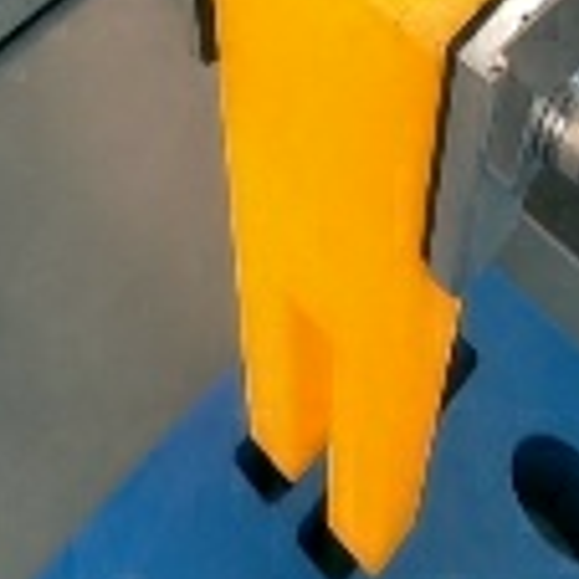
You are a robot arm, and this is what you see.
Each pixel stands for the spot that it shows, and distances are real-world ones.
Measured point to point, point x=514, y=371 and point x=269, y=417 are 131 millimeters apart.
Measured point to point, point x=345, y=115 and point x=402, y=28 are 21 millimeters apart.
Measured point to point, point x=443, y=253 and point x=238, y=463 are 195 millimeters apart.
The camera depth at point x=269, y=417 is 224 millimeters.
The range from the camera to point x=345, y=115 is 130 millimeters.
